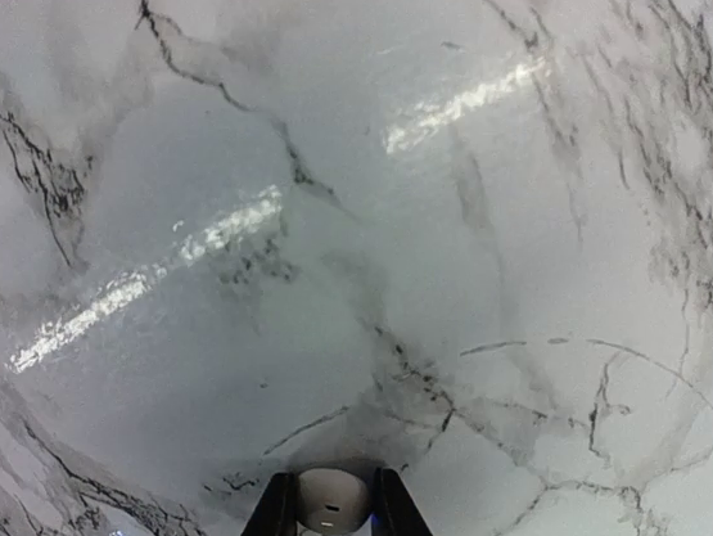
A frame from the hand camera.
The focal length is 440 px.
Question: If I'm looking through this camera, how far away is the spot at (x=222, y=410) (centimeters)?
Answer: Close to 8.8 cm.

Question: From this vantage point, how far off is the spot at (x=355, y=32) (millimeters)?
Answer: It's roughly 70 mm from the lens.

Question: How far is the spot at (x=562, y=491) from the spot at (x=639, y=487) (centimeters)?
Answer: Roughly 3.0 cm.

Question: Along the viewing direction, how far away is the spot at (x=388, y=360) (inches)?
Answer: The depth is 3.4 in.

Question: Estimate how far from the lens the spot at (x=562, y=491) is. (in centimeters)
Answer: It's roughly 10.0 cm from the lens.

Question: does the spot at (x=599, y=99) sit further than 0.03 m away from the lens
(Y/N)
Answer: Y

